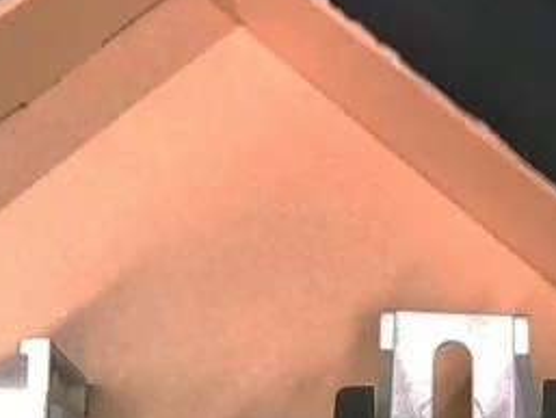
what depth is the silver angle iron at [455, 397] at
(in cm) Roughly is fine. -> about 23 cm
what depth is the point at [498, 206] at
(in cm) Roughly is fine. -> about 24 cm
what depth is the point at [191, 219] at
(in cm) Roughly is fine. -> about 25 cm
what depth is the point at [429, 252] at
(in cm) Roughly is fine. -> about 24 cm
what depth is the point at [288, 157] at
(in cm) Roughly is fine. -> about 25 cm
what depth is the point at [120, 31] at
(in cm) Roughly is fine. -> about 27 cm
